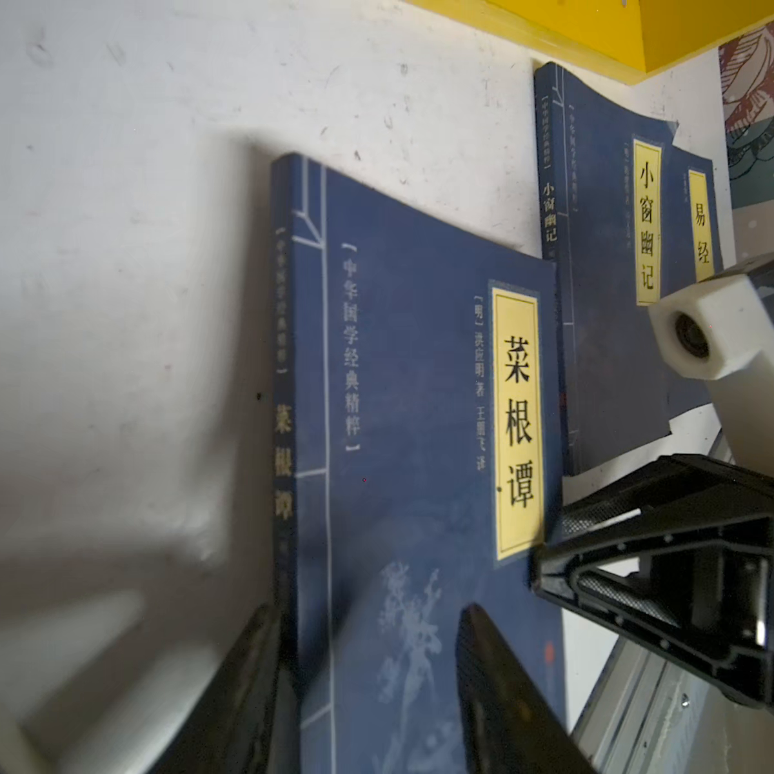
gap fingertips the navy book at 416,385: 0.060 m.
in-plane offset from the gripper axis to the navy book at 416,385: Right 0.015 m / up 0.029 m.
